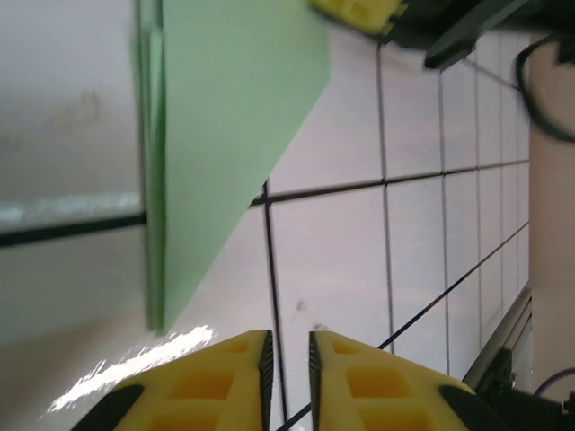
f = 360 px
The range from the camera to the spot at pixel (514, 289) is 51.1cm.
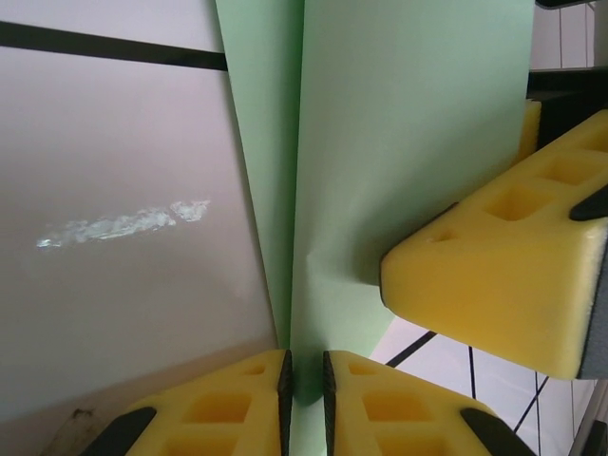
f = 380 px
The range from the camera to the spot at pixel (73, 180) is 6.7cm.
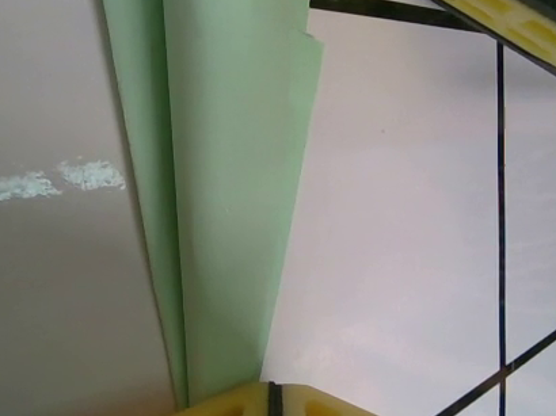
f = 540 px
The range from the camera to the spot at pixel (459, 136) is 13.7cm.
